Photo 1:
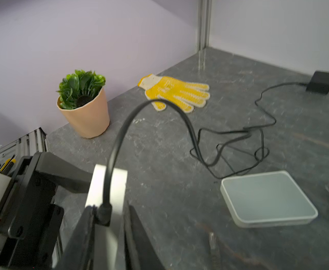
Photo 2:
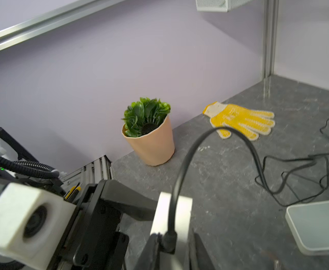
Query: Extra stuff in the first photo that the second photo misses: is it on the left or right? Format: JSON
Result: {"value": "right"}
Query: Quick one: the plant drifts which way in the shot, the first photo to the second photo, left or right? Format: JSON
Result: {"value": "right"}
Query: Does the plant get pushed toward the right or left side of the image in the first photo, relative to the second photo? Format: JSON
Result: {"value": "left"}
